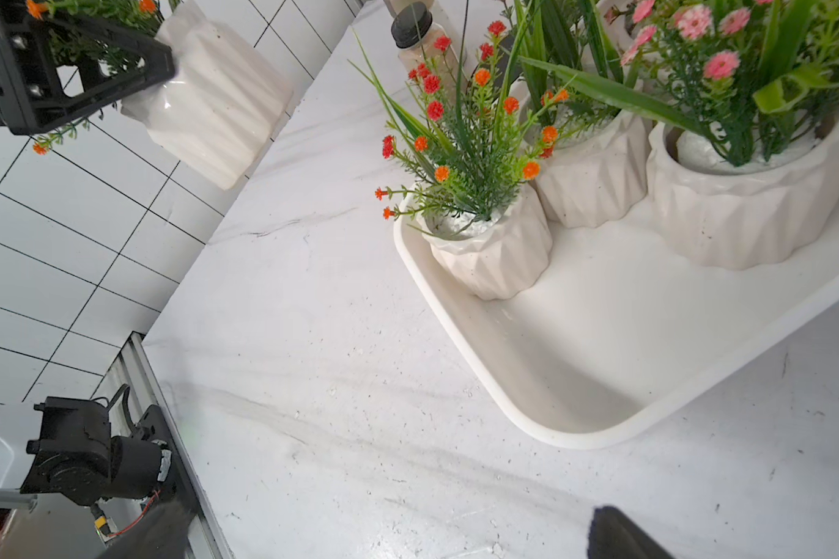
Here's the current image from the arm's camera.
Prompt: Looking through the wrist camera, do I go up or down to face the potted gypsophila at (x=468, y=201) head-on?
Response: up

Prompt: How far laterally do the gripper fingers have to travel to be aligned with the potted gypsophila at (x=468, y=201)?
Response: 6 cm right

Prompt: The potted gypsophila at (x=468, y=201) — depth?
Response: 28 cm

